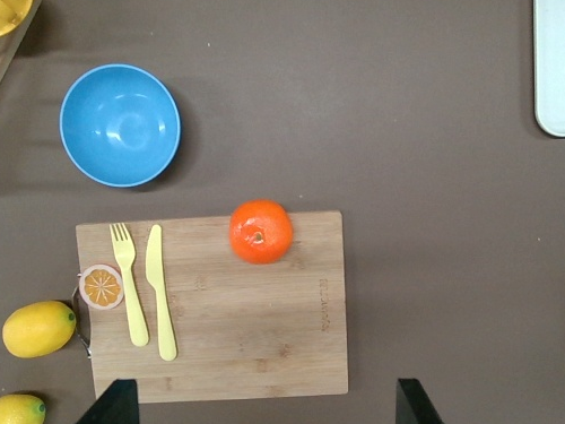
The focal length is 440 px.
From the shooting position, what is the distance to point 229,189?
551 mm

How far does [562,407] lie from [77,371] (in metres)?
0.646

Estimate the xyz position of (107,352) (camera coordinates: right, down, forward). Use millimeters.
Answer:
(-224, 180, 561)

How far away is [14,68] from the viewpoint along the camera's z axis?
54.6 cm

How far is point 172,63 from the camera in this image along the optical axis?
53.9 cm

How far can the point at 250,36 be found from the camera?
533 mm

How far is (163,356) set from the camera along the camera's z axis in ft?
1.823

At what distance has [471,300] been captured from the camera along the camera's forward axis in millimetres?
552

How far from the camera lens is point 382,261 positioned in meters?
0.552

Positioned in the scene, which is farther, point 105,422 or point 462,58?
point 462,58

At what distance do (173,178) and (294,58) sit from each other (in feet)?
0.685

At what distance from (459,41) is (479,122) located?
10.1 centimetres

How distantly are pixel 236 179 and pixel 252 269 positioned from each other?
114 mm

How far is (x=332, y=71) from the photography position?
0.534 m

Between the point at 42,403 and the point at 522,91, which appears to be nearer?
the point at 522,91

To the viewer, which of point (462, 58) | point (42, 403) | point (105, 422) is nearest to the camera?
point (105, 422)

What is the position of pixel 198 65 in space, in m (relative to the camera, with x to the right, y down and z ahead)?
(-0.102, -0.178, 0.538)

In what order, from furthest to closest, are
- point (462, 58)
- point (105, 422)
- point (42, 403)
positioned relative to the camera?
point (42, 403) → point (462, 58) → point (105, 422)

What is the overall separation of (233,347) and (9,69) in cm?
44.0

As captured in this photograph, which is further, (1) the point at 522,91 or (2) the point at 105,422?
(1) the point at 522,91

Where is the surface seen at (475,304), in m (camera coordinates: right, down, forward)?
(0.249, 0.120, 0.553)

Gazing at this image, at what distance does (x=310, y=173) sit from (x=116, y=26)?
29.3 centimetres

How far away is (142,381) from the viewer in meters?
0.564
